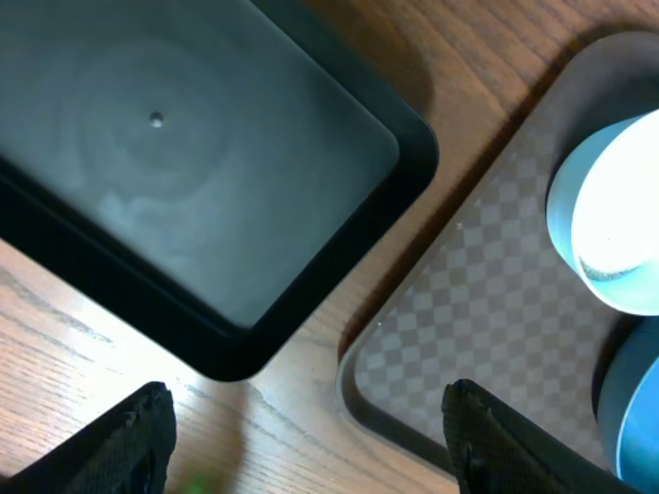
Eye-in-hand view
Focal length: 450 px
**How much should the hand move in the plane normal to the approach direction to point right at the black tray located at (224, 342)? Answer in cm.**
You'd move 5.3 centimetres left and 11.2 centimetres down.

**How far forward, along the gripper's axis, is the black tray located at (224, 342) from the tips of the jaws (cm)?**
Something like 16.4 centimetres.

